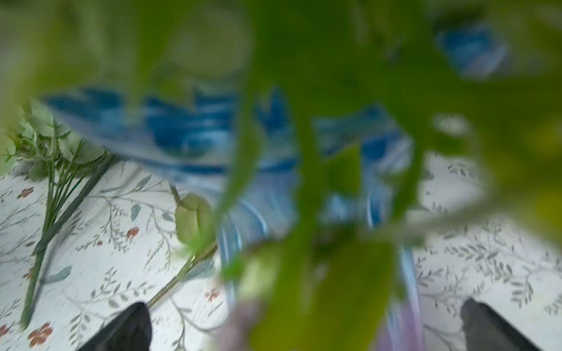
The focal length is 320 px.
**camera to point column 11, row 229 distance pls**
I'd estimate 36.7 cm.

**what depth is point column 111, row 226 at**
Point column 111, row 226 sits about 34.5 cm away.

**Estimate depth: point column 554, row 285.**
Estimated at 22.4 cm.

**Estimate how far from the lens point column 442, row 253 is.**
Depth: 25.7 cm.

**Tell me the distance from the viewpoint to point column 67, row 348.**
26.6 cm from the camera.

**Which object has the greater depth, point column 463, row 349 or point column 146, row 282?**
Point column 146, row 282.

